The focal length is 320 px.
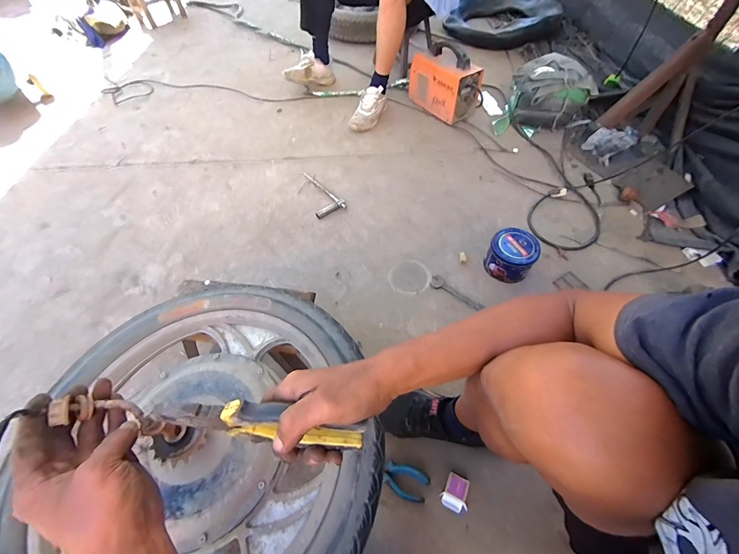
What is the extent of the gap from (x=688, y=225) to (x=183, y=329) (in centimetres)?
126.9

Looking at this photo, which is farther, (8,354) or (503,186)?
(503,186)

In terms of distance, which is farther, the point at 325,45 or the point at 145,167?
the point at 325,45

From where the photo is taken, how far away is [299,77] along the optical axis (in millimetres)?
1305

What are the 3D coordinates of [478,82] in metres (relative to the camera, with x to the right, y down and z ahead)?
(0.395, -0.704, 1.144)

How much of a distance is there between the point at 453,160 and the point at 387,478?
100.8 cm

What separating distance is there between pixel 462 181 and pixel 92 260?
3.846 feet

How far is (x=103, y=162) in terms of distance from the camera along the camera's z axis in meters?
1.140

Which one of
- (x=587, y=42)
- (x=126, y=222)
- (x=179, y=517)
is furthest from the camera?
(x=587, y=42)

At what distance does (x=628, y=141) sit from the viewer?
3.249 ft

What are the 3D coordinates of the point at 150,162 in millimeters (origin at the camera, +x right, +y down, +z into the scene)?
(-789, -411, 1134)

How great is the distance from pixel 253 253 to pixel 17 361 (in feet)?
1.899

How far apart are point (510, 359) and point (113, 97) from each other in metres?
1.858

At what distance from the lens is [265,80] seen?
1.459 m

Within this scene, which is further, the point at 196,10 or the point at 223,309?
the point at 196,10

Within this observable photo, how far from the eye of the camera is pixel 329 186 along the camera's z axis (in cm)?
108.5

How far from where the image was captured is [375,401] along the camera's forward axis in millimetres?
277

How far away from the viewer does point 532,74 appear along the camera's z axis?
3.460 feet

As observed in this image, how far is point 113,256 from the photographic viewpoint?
918 mm

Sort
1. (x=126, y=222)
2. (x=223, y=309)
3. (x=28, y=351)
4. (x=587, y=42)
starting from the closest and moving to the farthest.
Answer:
(x=223, y=309) → (x=28, y=351) → (x=126, y=222) → (x=587, y=42)

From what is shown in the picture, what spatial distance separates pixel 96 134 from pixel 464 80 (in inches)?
55.51

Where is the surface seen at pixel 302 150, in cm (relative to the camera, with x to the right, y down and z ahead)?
(-25.1, -47.2, 117.7)

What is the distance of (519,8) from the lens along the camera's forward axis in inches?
58.26
